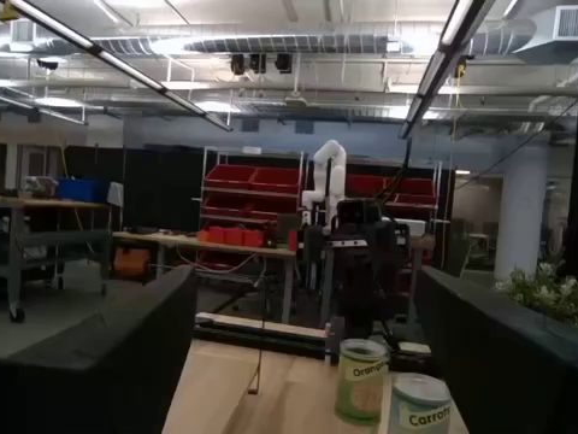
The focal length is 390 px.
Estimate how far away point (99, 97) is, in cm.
472.8
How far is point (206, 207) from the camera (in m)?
3.539
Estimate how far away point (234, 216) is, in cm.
348.0
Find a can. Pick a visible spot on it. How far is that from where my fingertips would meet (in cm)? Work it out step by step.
Where the fingertips would meet: pixel (315, 289), depth ≈ 11.0 cm
Can: pixel (364, 369), depth ≈ 51.7 cm
Forward = object depth - fingertip depth = 51.7 - 11.0 = 40.7 cm
Right of the fingertips ≈ 10.3 cm
Down from the fingertips ≈ 17.8 cm
Total distance = sqrt(forward^2 + right^2 + down^2) = sqrt(40.7^2 + 10.3^2 + 17.8^2) = 45.6 cm
